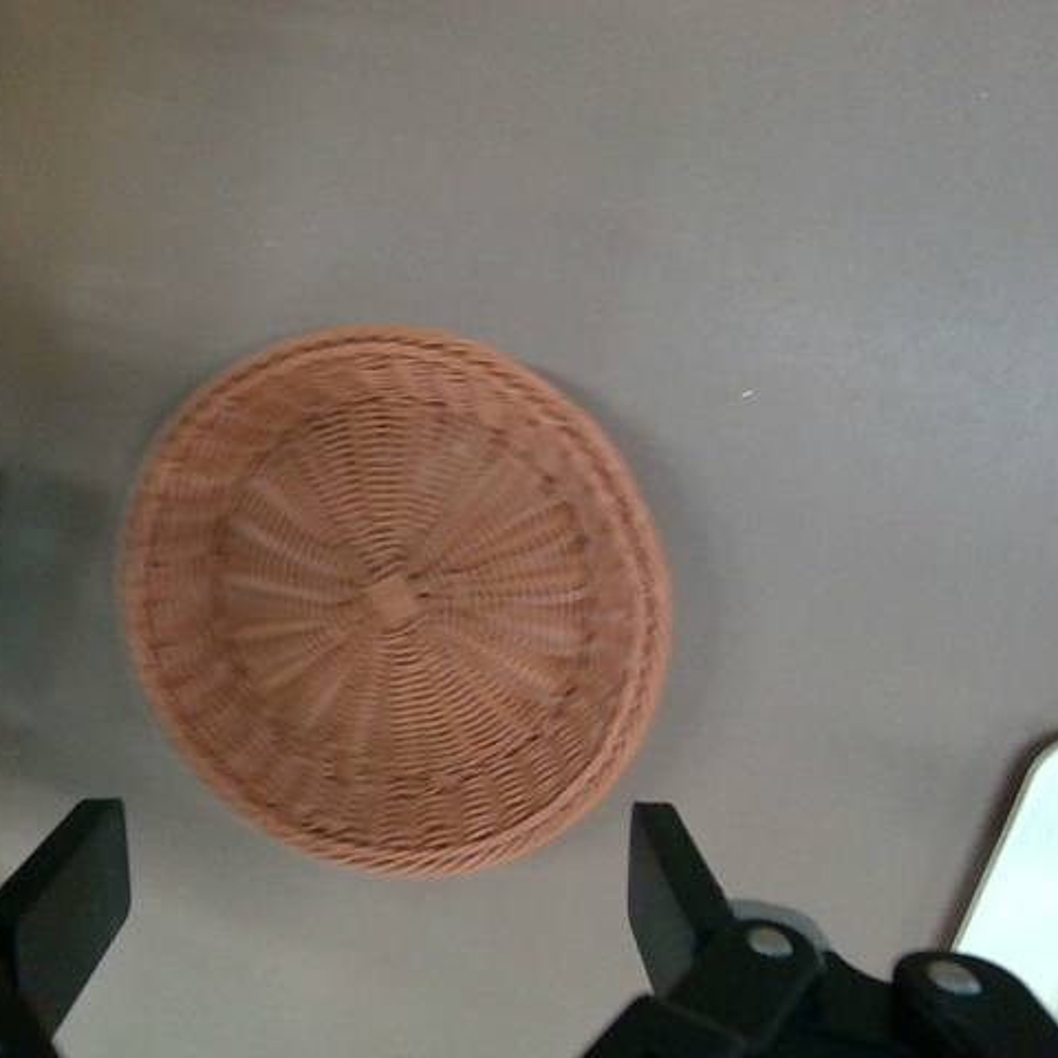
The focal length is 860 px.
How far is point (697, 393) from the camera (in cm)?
43.6
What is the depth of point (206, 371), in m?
0.49
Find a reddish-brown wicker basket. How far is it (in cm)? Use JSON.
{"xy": [395, 578], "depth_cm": 47.4}
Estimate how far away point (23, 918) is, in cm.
11.3
